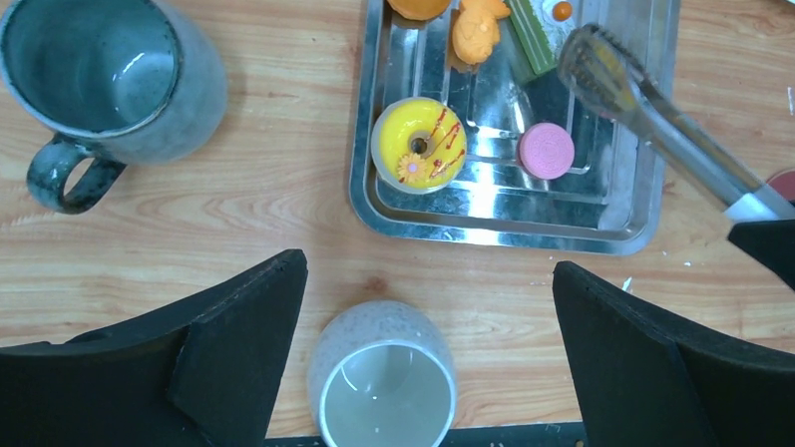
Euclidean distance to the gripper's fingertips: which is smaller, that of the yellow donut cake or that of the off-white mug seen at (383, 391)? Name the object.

yellow donut cake

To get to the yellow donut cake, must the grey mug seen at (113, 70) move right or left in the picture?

right

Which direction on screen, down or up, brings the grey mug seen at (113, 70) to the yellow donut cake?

down

